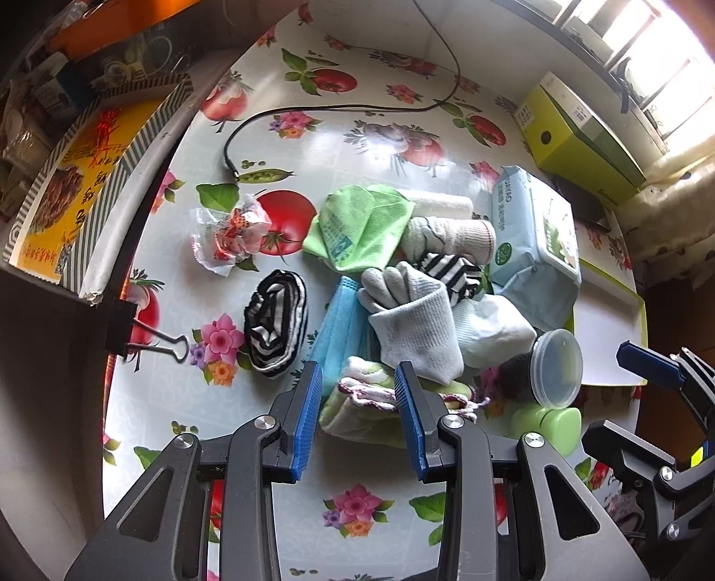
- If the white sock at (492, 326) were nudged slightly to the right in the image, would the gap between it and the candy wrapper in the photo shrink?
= no
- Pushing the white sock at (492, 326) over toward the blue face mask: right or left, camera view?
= left
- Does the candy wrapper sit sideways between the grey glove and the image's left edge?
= yes
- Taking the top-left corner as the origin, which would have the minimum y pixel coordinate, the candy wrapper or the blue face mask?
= the candy wrapper
